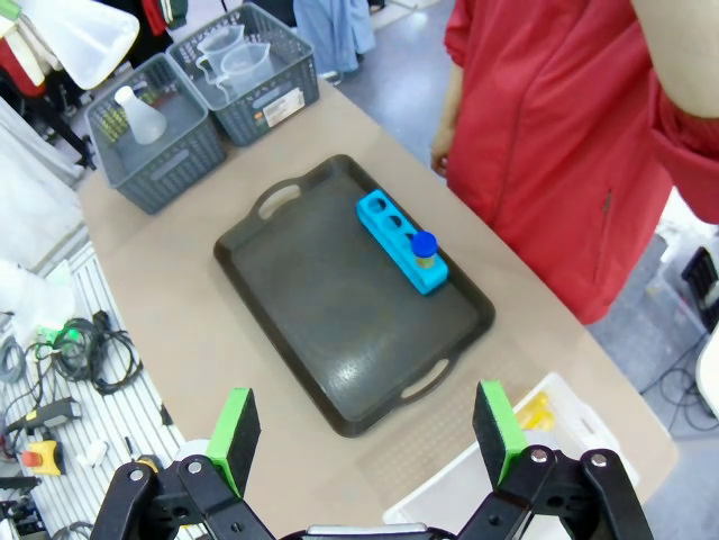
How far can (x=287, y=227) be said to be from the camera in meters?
0.677

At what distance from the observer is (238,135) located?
722 millimetres

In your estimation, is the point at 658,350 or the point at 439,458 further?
the point at 658,350

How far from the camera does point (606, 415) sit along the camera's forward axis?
51.4 cm

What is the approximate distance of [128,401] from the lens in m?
0.740

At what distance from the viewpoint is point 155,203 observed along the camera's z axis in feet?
2.316

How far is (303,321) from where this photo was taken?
616mm

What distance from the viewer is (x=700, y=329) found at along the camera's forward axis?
1.207 meters

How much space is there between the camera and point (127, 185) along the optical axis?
622 mm

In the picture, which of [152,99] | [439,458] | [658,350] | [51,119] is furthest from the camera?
[51,119]

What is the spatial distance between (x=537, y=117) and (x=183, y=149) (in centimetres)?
56.9

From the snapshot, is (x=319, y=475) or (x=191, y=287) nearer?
(x=319, y=475)

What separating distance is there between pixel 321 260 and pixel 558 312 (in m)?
0.382

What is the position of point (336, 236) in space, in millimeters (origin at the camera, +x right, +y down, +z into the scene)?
(-39, -64, 659)

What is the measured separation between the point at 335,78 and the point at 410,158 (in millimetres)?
1477

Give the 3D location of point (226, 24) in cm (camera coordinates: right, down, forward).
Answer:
(-30.6, -57.6, 77.7)

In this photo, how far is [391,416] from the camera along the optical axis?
55.7 cm

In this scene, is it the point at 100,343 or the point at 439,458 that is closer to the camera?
the point at 439,458

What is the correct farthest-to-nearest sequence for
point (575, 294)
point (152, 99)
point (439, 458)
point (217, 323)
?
1. point (152, 99)
2. point (217, 323)
3. point (575, 294)
4. point (439, 458)

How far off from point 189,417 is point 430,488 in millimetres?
385

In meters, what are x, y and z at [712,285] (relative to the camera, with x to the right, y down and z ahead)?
(1.378, 0.035, 1.169)

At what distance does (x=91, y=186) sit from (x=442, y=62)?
1.900 metres

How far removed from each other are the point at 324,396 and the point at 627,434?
0.470 metres
